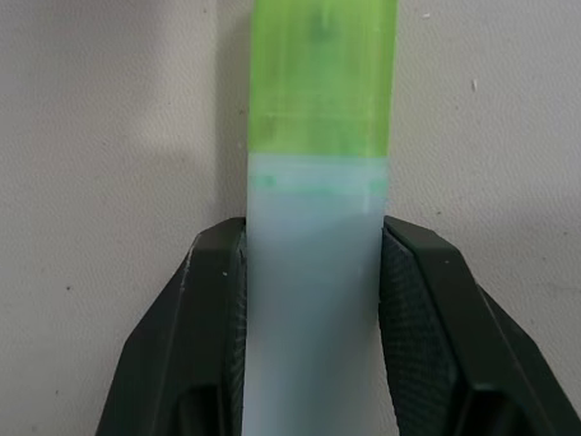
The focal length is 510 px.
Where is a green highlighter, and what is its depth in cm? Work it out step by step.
Pixel: (322, 21)
Edge pixels: (247, 226), (379, 232)
Apparent size = √((379 - 247)² + (232 - 226)²) = 132 px
Real size ≈ 2.4 cm
Distance = focal length × real size / apparent size = 510 × 2.4 / 132 = 9.3 cm
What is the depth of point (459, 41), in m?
0.10
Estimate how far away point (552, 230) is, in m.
0.10
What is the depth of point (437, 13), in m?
0.10
